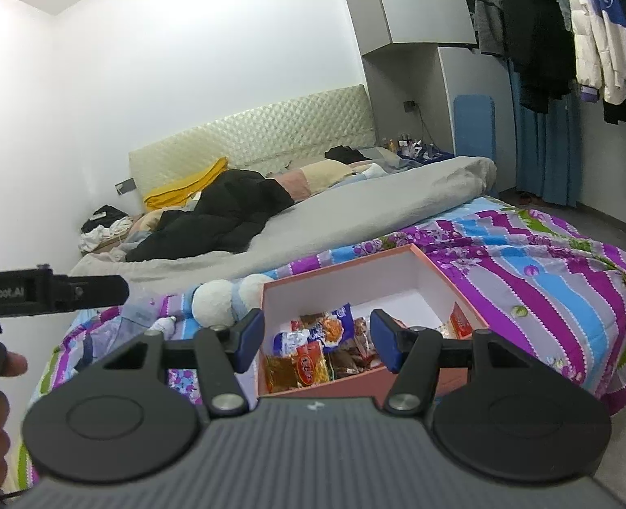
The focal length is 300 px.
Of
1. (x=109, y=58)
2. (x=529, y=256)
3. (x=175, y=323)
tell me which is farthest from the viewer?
(x=109, y=58)

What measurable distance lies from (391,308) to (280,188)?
69.2cm

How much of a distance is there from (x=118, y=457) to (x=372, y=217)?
93.6cm

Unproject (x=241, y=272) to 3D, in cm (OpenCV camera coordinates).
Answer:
(-20.4, 5.3, 84.7)

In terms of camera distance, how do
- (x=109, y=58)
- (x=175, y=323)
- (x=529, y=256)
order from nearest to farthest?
(x=529, y=256), (x=175, y=323), (x=109, y=58)

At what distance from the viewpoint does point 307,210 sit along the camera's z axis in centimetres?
113.8

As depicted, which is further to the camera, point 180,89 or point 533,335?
point 180,89

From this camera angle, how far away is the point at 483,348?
0.07 m

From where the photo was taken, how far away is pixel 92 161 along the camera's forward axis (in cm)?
182.3

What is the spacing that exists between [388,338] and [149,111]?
7.759 feet

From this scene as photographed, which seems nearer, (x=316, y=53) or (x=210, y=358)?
(x=210, y=358)

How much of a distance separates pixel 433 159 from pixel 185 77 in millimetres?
1894

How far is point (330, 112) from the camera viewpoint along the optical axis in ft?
6.64

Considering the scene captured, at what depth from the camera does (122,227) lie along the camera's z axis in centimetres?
178.9

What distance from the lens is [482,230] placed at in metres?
0.79

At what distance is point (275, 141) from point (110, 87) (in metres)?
1.41

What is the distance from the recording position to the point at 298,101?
6.417 feet

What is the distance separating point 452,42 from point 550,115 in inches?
36.57

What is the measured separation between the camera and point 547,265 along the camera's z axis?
575 mm

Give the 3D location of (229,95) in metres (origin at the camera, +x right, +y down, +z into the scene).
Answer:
(-0.608, -1.138, 1.901)

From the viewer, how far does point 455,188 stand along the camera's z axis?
3.343 ft

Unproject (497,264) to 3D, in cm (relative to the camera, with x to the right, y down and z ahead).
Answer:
(45.9, 2.9, 65.2)
